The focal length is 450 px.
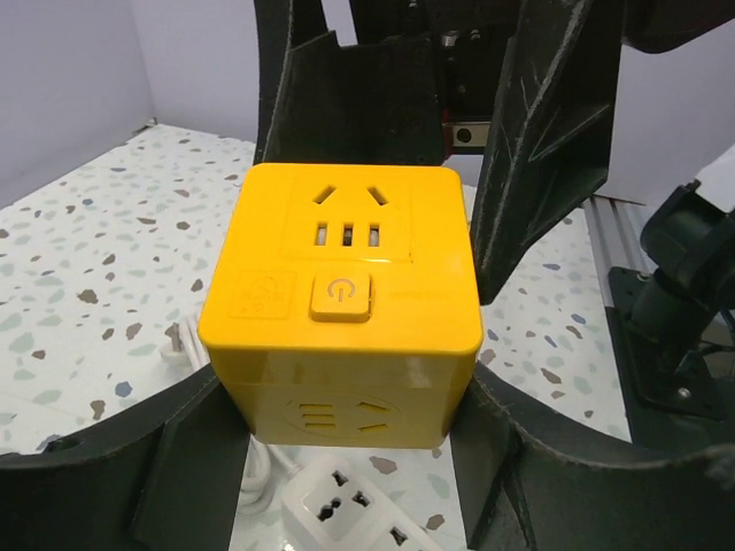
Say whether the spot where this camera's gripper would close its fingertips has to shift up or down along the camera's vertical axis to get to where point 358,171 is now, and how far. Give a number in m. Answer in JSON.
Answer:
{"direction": "up", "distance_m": 0.053}

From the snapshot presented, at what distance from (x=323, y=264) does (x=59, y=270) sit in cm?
47.5

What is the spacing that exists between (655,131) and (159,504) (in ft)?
2.379

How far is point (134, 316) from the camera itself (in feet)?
1.371

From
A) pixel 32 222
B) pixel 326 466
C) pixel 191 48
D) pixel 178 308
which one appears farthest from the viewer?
pixel 191 48

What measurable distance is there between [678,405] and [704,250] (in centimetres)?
13.5

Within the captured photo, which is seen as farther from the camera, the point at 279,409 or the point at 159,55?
the point at 159,55

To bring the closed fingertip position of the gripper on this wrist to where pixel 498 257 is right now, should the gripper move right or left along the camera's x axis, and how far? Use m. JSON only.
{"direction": "right", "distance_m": 0.038}

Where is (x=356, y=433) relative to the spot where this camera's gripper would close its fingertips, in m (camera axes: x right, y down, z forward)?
(0.003, 0.017, -0.029)

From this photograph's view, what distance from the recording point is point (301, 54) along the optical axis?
15.0 centimetres

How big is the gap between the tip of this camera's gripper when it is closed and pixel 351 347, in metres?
0.061

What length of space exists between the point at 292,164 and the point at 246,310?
0.156 feet

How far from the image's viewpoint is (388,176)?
0.118 metres

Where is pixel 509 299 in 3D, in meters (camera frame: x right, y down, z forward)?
(0.146, 0.022, 0.485)

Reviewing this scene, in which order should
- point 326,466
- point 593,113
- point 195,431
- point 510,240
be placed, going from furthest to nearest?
point 326,466, point 593,113, point 510,240, point 195,431

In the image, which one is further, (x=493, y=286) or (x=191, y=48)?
(x=191, y=48)

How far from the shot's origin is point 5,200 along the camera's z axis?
545mm

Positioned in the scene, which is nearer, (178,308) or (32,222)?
(178,308)

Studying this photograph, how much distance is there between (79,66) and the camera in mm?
622

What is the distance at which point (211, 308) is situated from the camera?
93mm

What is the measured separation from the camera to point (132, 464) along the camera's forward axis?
0.067 metres

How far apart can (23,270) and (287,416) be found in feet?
1.571

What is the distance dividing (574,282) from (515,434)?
0.488 m

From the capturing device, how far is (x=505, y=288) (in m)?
0.497

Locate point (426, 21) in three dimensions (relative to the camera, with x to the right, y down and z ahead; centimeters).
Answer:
(1.9, -9.3, 16.0)

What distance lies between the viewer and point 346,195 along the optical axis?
0.373ft

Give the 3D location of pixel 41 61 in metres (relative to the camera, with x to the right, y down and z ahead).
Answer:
(-0.426, -0.279, 0.567)
